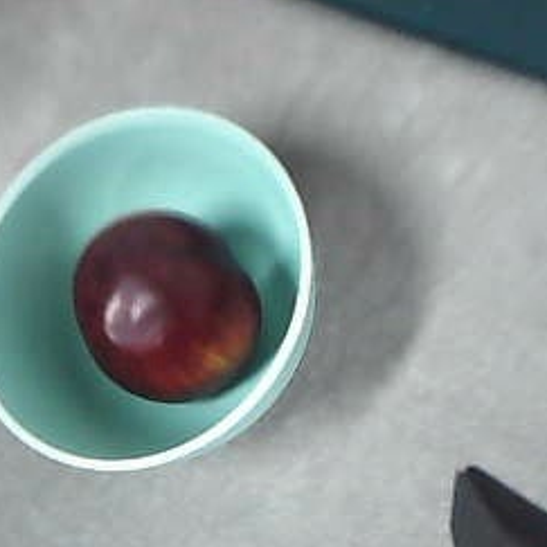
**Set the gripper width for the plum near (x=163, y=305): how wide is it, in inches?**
2.1 in

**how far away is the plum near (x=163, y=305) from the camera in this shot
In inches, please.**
12.2 in

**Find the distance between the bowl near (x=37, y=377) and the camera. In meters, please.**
0.351 m

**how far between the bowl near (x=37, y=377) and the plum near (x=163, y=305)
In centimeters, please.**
6.6 cm

